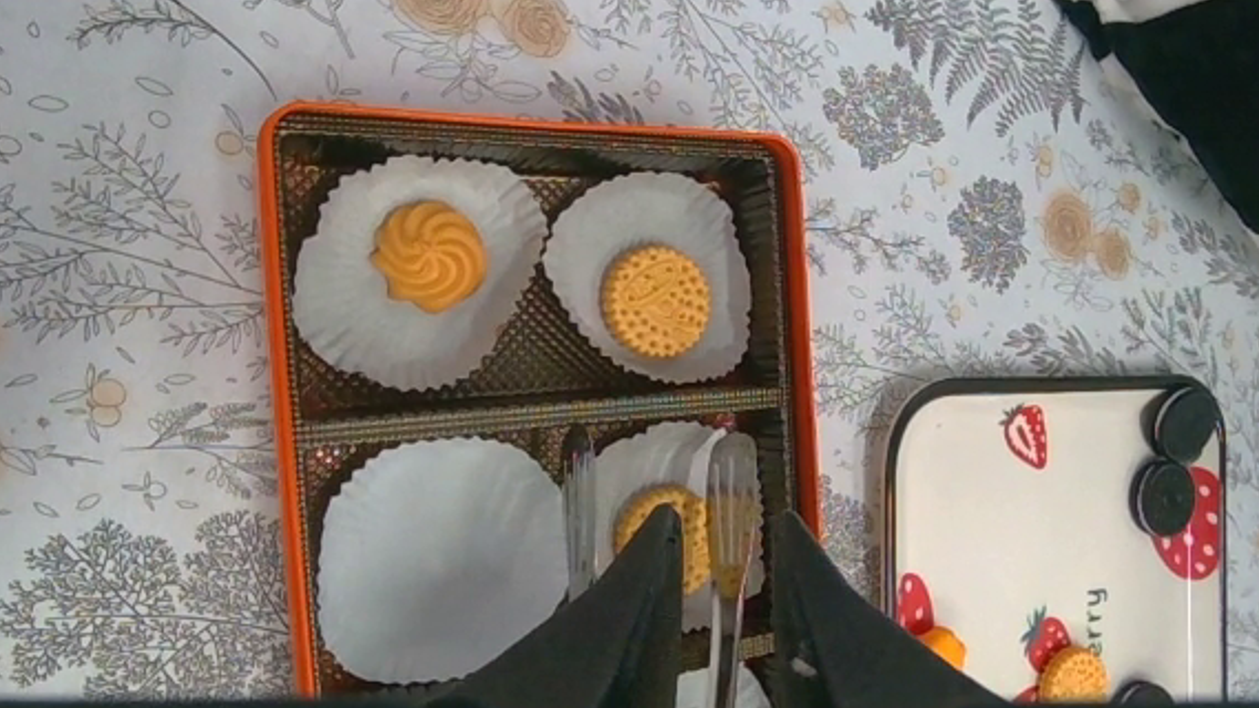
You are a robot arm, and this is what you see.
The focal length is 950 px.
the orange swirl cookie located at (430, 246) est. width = 3.8 cm
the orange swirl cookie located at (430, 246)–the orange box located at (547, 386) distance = 7.3 cm
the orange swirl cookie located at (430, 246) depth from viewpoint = 35.3 cm
